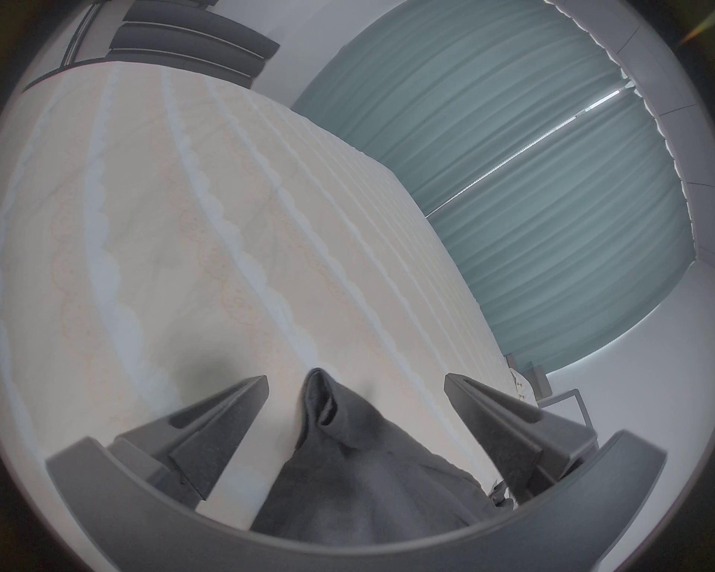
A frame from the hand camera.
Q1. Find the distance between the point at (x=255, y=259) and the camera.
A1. 12.1 cm

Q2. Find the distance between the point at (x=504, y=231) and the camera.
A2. 111.2 cm

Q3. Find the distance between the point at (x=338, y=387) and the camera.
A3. 11.5 cm

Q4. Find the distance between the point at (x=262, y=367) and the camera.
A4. 9.3 cm

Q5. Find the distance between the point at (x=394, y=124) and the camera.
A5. 121.2 cm

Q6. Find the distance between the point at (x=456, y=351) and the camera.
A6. 33.0 cm

